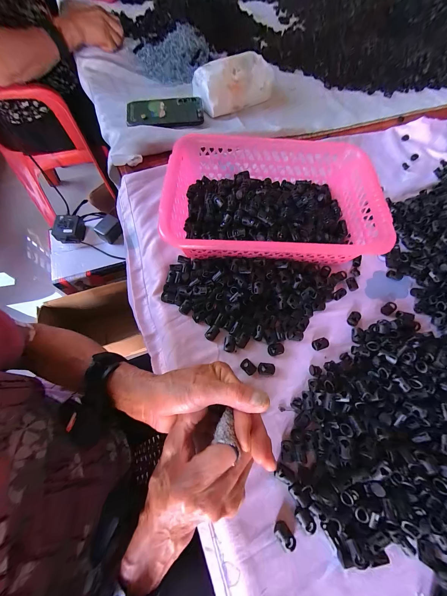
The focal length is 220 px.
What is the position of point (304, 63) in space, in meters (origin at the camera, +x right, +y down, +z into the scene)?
(0.217, -0.625, 0.593)

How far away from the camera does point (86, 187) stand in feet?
3.993

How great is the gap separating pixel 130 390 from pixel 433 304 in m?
0.413

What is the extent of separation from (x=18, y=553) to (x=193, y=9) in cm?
108.7

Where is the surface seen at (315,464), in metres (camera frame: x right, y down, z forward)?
(0.099, 0.180, 0.241)

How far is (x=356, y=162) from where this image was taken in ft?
1.161

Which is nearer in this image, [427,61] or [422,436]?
[422,436]

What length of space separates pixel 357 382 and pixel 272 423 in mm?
110

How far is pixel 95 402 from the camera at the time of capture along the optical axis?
0.255m

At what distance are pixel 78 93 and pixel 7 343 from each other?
74.2cm

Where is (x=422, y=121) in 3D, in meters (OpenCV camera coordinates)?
(0.431, -0.381, 0.481)

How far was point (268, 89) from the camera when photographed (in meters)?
0.501

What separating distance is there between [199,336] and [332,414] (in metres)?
0.181

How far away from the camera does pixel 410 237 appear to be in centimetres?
36.9

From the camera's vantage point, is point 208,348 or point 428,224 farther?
point 428,224

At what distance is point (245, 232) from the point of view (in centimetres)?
31.9

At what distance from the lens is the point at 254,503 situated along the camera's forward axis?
228mm

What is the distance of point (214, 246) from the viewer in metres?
0.282

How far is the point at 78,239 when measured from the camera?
28.34 inches

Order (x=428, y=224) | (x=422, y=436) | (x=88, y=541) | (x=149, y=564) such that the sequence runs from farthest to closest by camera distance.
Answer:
(x=428, y=224), (x=88, y=541), (x=422, y=436), (x=149, y=564)

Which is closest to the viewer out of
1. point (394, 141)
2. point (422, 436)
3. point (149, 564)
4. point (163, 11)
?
point (149, 564)

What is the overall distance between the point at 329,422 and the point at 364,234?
26.4 cm

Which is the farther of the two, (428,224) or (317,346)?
(428,224)
